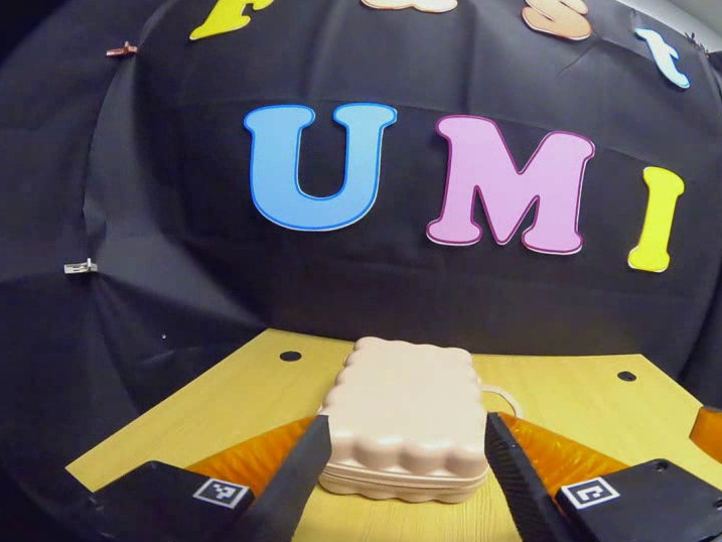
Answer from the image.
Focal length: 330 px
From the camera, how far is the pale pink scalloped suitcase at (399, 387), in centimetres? About 41 cm
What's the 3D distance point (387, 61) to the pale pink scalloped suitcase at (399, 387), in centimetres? About 71 cm
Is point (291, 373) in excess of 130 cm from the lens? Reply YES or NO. NO
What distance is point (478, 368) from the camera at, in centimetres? About 71 cm
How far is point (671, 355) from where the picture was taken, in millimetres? About 633 mm
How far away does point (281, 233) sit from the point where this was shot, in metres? About 0.73 m
